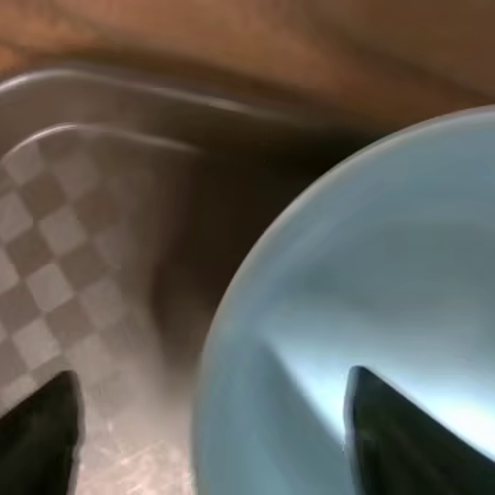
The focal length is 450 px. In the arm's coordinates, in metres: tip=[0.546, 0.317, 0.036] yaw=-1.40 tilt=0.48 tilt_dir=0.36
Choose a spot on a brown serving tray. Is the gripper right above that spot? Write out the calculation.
Brown serving tray: pixel (88, 150)
Where the gripper would land: (217, 367)
Error right in the image ~ -0.040 m
Error up in the image ~ 0.066 m
Image right, in the arm's axes = (cos(yaw), sin(yaw)) = (cos(-1.40), sin(-1.40)) = (0.170, -0.985)
Image up, in the arm's axes = (-sin(yaw), cos(yaw)) = (0.985, 0.170)
Move = error right * image right + error up * image up = -0.040 * (0.170, -0.985) + 0.066 * (0.985, 0.170) = (0.058, 0.051) m
Target = tip + move = (0.546, 0.317) + (0.058, 0.051) = (0.604, 0.368) m
Length of the move = sqrt(0.058**2 + 0.051**2) = 0.077 m
Lined up (within 0.02 m)? 0.077 >= 0.02, so no
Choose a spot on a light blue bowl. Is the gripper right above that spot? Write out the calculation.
Light blue bowl: pixel (494, 341)
Where the gripper would land: (217, 367)
Error right in the image ~ 0.069 m
Error up in the image ~ 0.012 m
Image right, in the arm's axes = (cos(yaw), sin(yaw)) = (cos(-1.40), sin(-1.40)) = (0.170, -0.985)
Image up, in the arm's axes = (-sin(yaw), cos(yaw)) = (0.985, 0.170)
Move = error right * image right + error up * image up = 0.069 * (0.170, -0.985) + 0.012 * (0.985, 0.170) = (0.024, -0.066) m
Target = tip + move = (0.546, 0.317) + (0.024, -0.066) = (0.570, 0.251) m
Length of the move = sqrt(0.024**2 + (-0.066)**2) = 0.070 m
Lined up (within 0.02 m)? 0.070 >= 0.02, so no
